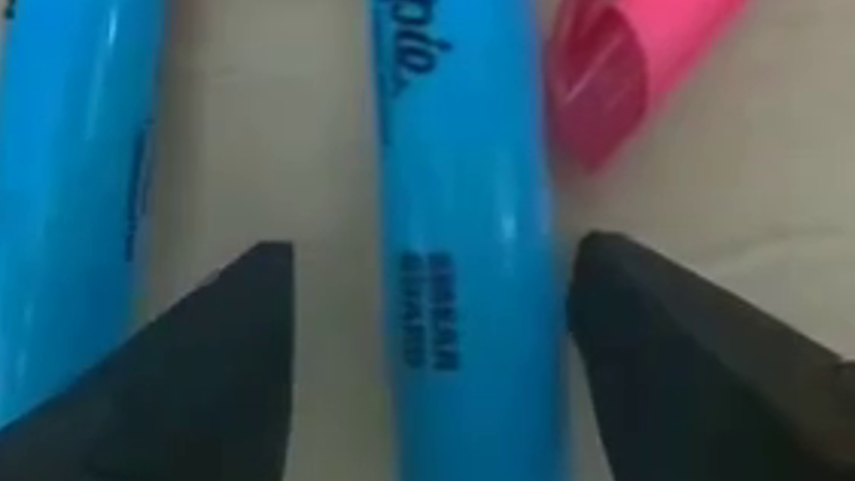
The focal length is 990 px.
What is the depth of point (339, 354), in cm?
11.2
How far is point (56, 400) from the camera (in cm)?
6.7
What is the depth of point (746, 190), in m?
0.107
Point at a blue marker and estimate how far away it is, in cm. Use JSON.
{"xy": [476, 327], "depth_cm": 9.4}
